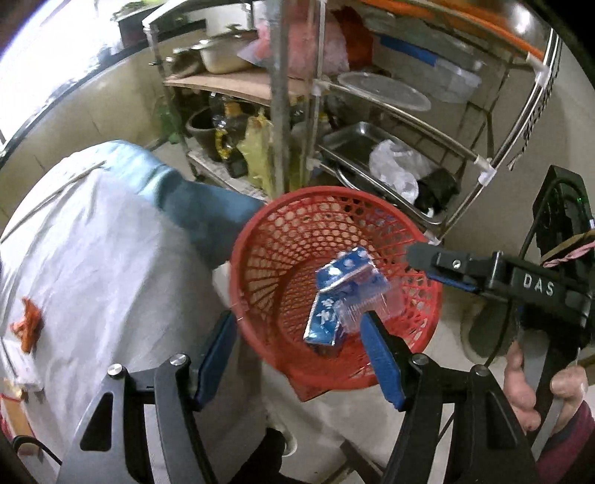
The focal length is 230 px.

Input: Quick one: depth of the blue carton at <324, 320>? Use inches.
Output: 11 inches.
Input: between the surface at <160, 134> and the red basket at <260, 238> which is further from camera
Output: The surface at <160, 134>.
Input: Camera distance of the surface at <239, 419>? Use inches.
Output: 7 inches.
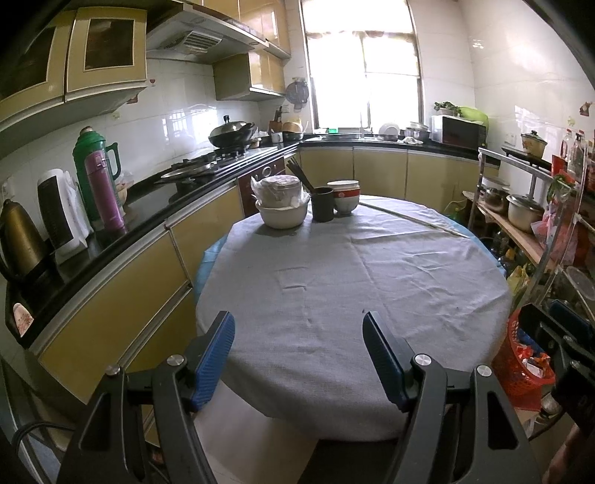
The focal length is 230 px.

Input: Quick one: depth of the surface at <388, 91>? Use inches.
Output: 67 inches.
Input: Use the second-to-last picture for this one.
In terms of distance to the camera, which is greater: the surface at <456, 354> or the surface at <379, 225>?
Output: The surface at <456, 354>.
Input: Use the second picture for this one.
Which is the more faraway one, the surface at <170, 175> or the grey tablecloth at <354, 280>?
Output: The surface at <170, 175>.
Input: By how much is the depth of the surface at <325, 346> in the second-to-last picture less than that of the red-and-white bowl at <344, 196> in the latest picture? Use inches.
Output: 18 inches.
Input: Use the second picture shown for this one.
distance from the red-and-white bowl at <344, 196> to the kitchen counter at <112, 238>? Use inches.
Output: 28 inches.
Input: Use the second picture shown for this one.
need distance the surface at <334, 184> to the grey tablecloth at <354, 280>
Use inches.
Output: 16 inches.
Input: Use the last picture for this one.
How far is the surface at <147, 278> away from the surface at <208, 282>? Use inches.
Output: 8 inches.
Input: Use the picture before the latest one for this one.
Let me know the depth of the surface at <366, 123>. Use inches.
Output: 20 inches.
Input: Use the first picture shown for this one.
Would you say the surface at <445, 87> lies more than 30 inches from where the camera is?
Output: Nope.
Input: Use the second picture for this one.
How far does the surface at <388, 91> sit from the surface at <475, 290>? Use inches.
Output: 86 inches.
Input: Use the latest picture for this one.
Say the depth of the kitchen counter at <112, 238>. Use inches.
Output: 17 inches.
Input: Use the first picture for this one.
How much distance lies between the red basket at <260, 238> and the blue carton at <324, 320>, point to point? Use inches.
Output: 5 inches.
